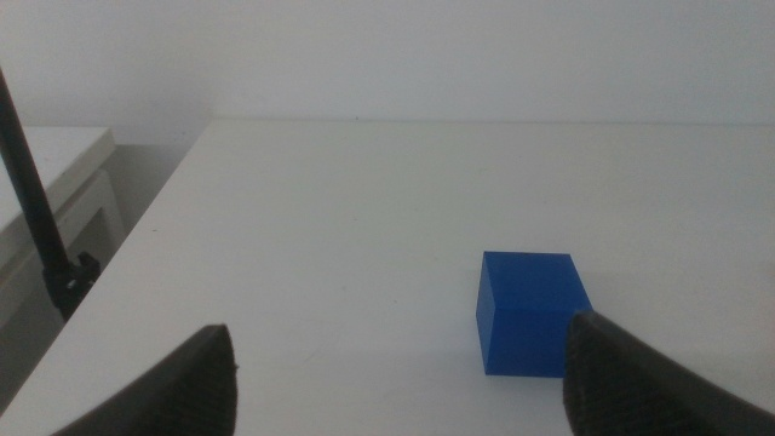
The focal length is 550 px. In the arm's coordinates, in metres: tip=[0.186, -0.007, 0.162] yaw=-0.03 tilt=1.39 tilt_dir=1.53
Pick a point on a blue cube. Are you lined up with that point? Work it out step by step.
Blue cube: at (532, 311)
Going straight down, the gripper lands: below the image
Gap right in the image ~ 0.073 m
Gap up in the image ~ 0.128 m
Image right, in the arm's axes = (cos(yaw), sin(yaw)) = (cos(-0.03), sin(-0.03)) = (1.000, -0.030)
Image up, in the arm's axes = (-sin(yaw), cos(yaw)) = (0.030, 1.000)
Move = gap right * image right + gap up * image up = 0.073 * (1.000, -0.030) + 0.128 * (0.030, 1.000) = (0.077, 0.126) m
Goal = tip + move = (0.186, -0.007) + (0.077, 0.126) = (0.263, 0.119) m
Length of the move = sqrt(0.077**2 + 0.126**2) = 0.148 m
Lined up (within 0.02 m)? 0.148 >= 0.02, so no
